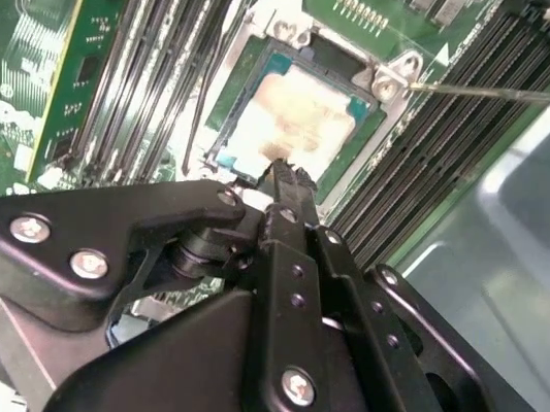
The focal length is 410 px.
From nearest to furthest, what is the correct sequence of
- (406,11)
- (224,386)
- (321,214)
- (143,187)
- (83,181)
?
1. (224,386)
2. (143,187)
3. (406,11)
4. (83,181)
5. (321,214)

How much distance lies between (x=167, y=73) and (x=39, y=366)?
5.00 inches

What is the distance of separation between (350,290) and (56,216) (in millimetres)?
66

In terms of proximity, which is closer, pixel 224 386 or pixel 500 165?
pixel 224 386

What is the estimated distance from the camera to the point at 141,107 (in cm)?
16.6

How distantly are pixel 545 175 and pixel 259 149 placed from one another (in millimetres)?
118

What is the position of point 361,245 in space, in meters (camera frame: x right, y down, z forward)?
(0.044, 0.020, 0.209)

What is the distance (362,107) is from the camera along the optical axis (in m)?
0.169

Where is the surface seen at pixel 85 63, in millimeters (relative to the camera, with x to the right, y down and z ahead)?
(-65, -49, 137)

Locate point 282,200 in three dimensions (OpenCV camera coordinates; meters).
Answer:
(0.002, -0.002, 0.134)

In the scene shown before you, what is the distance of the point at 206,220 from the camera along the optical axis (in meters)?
0.103

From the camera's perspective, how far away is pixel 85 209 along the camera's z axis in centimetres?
7.9

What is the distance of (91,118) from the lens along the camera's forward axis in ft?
0.540

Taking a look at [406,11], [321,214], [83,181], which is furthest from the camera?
[321,214]

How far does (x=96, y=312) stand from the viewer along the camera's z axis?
0.216ft

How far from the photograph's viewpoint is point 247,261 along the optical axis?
0.376ft

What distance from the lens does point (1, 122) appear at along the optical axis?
0.551 feet

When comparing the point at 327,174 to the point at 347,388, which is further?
the point at 327,174

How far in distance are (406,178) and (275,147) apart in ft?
0.208

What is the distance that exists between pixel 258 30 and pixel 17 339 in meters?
0.131

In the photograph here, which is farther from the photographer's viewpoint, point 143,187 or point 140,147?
point 140,147

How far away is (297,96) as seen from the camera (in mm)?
162

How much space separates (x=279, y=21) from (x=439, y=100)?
0.074 meters
